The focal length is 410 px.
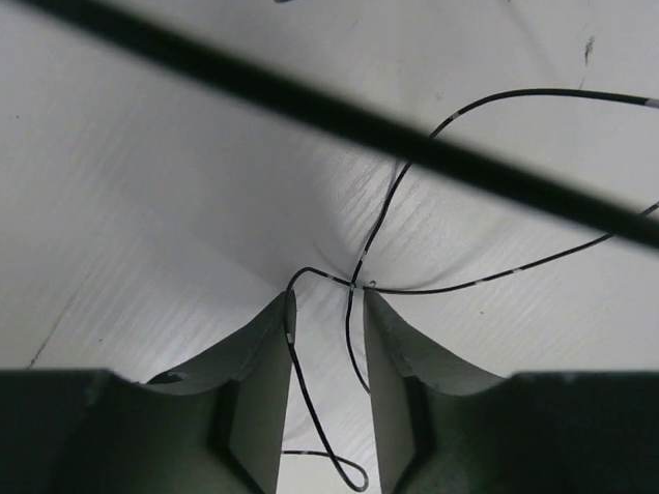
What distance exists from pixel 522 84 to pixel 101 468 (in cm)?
14.6

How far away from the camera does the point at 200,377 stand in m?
0.07

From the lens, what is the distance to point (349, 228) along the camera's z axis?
142mm

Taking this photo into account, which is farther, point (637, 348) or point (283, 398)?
point (637, 348)

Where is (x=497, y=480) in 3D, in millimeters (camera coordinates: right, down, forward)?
(15, 20, 35)

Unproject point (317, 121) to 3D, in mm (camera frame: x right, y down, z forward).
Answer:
(-4, -39, 125)

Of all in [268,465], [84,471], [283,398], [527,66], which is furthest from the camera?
[527,66]

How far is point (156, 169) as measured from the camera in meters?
0.12

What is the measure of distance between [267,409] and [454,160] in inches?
3.94

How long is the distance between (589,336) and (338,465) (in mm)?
133

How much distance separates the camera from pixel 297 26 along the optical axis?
11.4 cm

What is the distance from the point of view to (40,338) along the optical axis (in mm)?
143

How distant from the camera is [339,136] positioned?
0.13 metres

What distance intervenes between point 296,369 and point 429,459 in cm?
11.4

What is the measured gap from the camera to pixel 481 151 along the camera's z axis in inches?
5.43

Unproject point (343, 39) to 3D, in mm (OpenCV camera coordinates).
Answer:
(4, -60, 117)

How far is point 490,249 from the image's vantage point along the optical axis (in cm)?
15.5

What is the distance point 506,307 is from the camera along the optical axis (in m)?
0.17

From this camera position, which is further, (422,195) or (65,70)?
(422,195)

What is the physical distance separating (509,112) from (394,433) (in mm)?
111

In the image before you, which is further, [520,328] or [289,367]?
[520,328]

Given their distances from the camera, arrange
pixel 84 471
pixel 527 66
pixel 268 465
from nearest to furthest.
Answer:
pixel 84 471 → pixel 268 465 → pixel 527 66

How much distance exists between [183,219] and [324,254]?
49 mm
